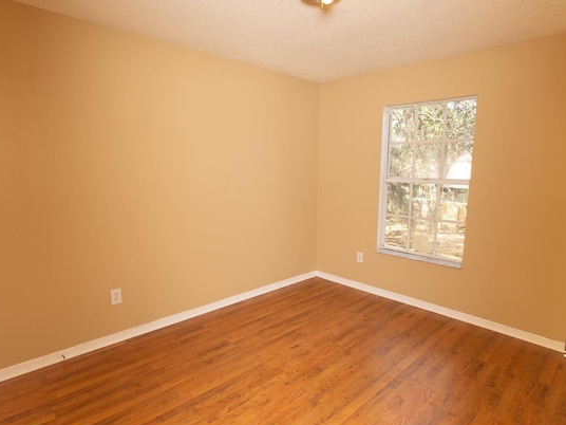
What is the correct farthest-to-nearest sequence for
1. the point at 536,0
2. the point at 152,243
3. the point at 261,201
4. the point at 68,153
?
the point at 261,201
the point at 152,243
the point at 68,153
the point at 536,0

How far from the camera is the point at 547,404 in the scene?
1.92m

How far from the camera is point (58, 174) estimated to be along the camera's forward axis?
2.32m

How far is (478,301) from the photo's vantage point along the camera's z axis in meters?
2.92

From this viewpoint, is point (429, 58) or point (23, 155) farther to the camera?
point (429, 58)

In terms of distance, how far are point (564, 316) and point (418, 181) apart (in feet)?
5.28

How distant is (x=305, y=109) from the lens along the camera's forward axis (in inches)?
153

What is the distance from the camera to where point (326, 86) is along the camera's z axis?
3937 mm

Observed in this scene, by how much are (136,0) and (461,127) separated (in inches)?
108

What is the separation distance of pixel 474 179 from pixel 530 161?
42 cm

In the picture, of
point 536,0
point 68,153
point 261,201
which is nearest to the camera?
point 536,0

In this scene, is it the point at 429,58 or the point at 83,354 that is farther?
the point at 429,58

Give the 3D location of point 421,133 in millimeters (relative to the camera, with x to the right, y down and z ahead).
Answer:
(1397, -789, 3303)

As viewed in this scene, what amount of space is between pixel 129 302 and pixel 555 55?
3783 mm

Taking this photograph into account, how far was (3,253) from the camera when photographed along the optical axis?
7.08 feet

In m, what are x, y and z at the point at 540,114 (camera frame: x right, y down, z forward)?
(1.96, -0.75, 2.49)

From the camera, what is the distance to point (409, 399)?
78.4 inches

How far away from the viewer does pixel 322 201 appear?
4.14m

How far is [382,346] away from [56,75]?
3.04 m

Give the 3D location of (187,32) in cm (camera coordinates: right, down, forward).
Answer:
(-71, -134, 251)

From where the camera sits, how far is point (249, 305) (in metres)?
3.41

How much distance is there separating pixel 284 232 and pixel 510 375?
2431 mm

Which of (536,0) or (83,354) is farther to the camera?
(83,354)
